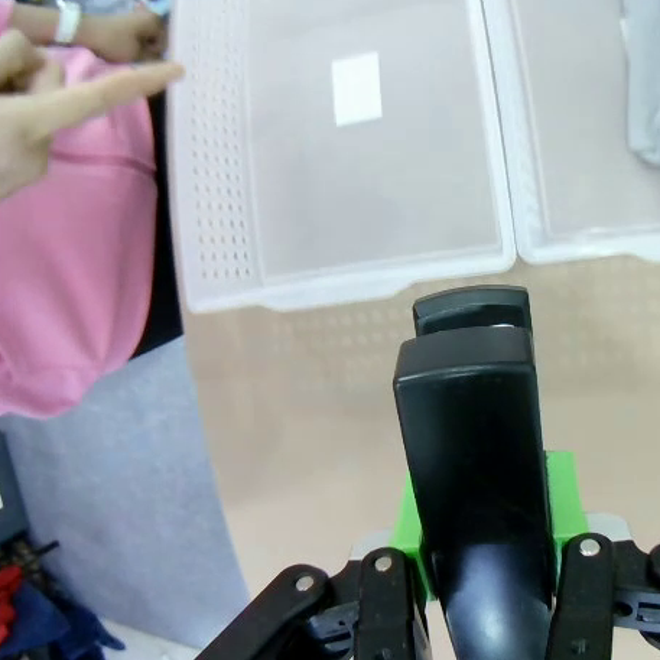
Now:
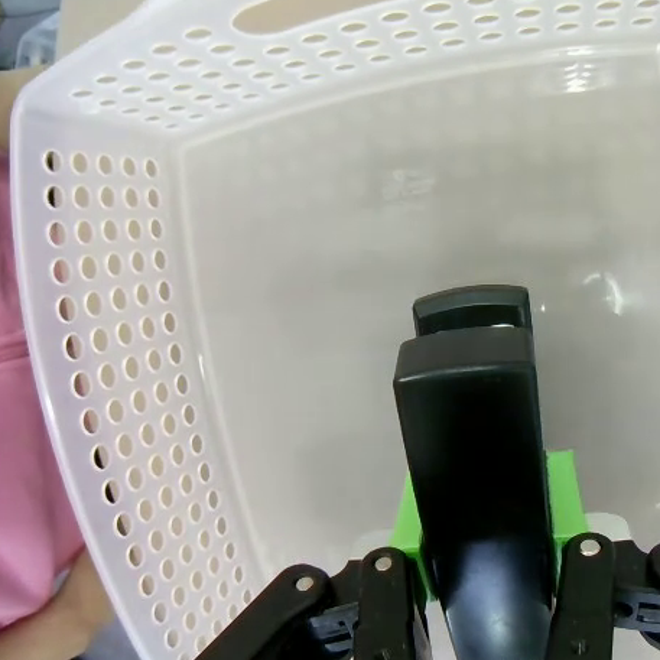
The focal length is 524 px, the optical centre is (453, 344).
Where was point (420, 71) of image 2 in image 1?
out of view
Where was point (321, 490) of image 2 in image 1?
[292, 124]
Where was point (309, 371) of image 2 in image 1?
[294, 67]
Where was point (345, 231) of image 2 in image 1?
[317, 9]
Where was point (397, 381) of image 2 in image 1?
on the gripper
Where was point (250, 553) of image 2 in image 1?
[247, 169]
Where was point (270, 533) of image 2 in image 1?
[261, 157]
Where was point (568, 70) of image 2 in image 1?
out of view
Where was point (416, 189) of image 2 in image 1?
out of view
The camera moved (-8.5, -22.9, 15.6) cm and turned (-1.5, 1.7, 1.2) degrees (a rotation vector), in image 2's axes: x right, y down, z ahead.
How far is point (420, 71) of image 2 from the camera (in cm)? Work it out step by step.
In image 1: out of view, so can't triangulate
Depth by eye ≈ 15.6 cm
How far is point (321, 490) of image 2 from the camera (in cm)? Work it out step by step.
In image 1: (292, 124)
Lens distortion: too large to triangulate
Depth by eye ≈ 19.3 cm
